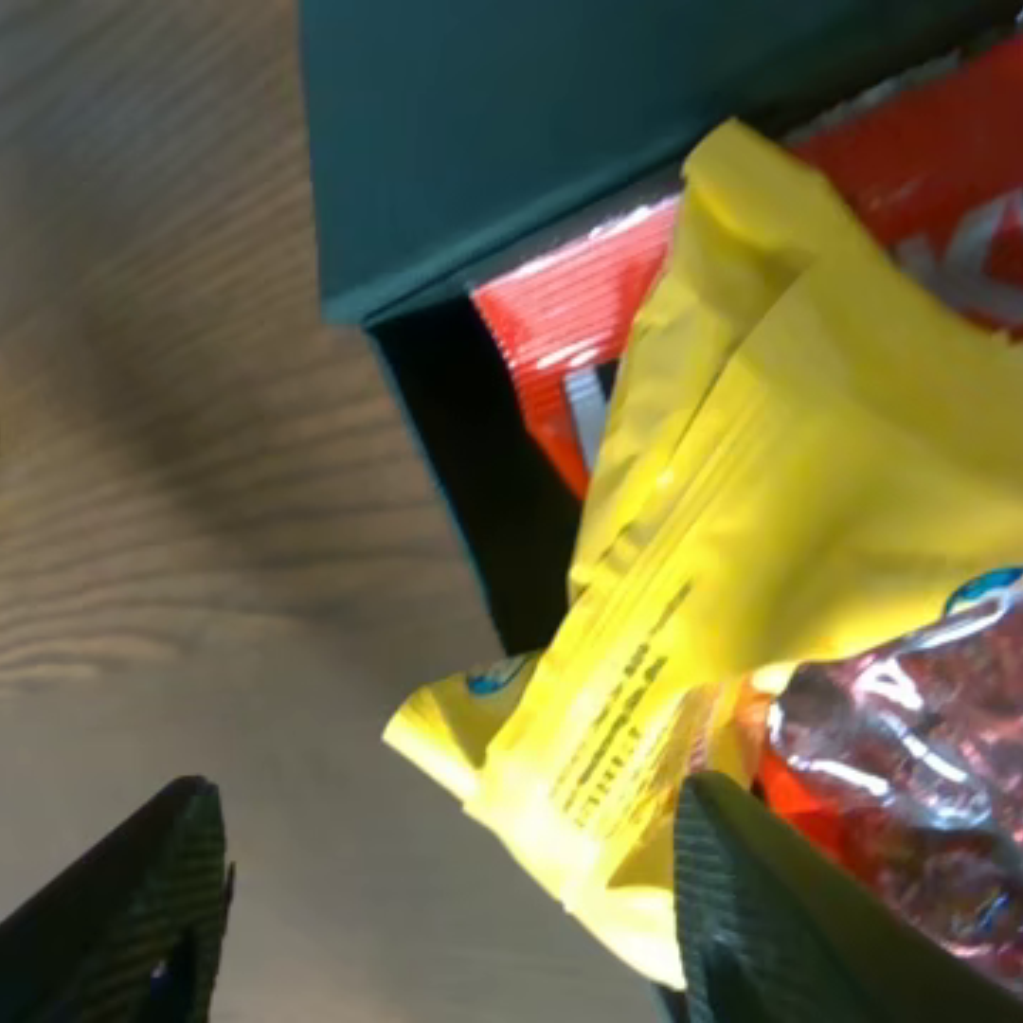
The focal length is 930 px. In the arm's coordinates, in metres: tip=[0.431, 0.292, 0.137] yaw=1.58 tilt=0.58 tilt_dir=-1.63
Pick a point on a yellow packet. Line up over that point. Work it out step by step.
Yellow packet: pixel (905, 456)
Spot straight below the gripper: (619, 645)
Offset right in the picture ≈ 0.031 m
Offset up in the picture ≈ 0.033 m
Picture right, in the arm's axes = (cos(yaw), sin(yaw)) = (cos(1.58), sin(1.58)) = (-0.009, 1.000)
Picture up, in the arm's axes = (-sin(yaw), cos(yaw)) = (-1.000, -0.009)
Move = offset right * picture right + offset up * picture up = 0.031 * (-0.009, 1.000) + 0.033 * (-1.000, -0.009) = (-0.033, 0.031) m
Target = tip + move = (0.431, 0.292) + (-0.033, 0.031) = (0.398, 0.323) m
Length of the move = sqrt((-0.033)^2 + 0.031^2) = 0.045 m
Lined up before the move (within 0.02 m)? 0.045 >= 0.02, so no
